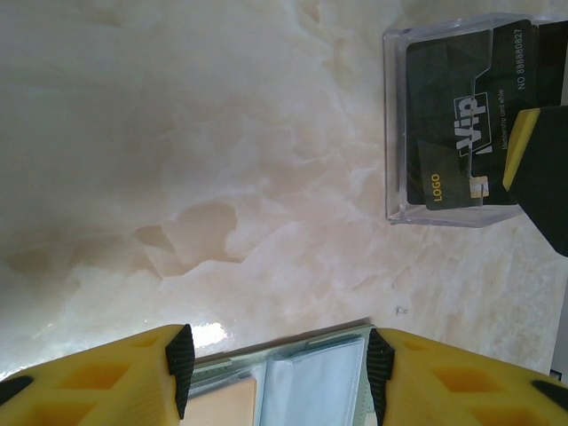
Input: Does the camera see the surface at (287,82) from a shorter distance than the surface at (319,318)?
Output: yes
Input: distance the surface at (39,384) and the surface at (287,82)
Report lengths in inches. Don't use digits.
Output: five inches
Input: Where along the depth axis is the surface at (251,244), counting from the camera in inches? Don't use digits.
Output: six inches
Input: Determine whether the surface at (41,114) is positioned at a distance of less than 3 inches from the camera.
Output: no
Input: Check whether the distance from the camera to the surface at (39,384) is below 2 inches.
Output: no
